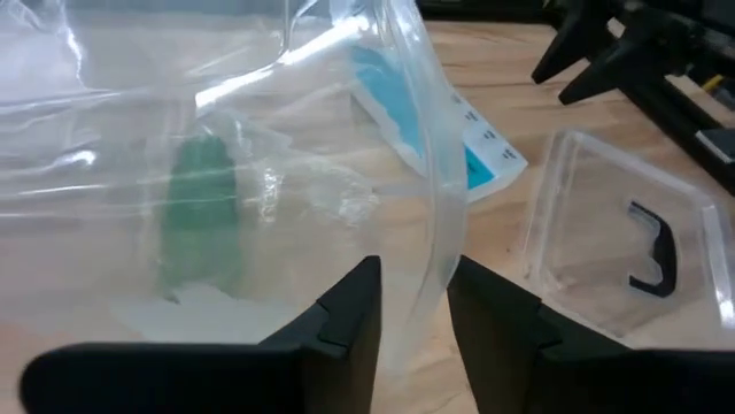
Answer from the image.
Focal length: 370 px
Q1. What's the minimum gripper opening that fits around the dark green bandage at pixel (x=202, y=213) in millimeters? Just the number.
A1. 48

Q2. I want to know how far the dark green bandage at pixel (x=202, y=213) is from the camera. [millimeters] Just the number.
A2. 263

